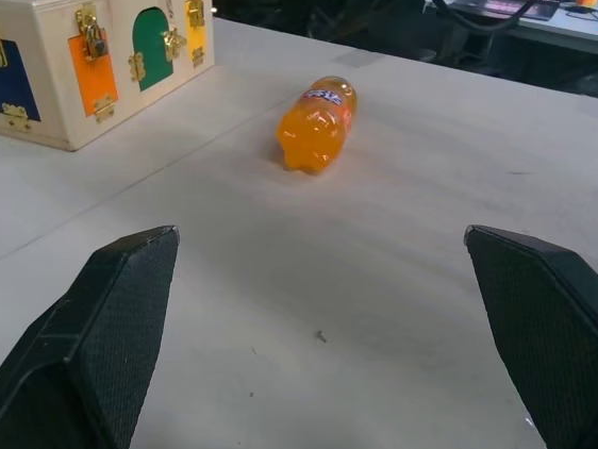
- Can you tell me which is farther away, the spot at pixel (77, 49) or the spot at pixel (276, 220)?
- the spot at pixel (77, 49)
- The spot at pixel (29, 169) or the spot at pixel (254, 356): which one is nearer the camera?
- the spot at pixel (254, 356)
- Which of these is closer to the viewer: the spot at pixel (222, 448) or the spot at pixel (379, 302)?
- the spot at pixel (222, 448)
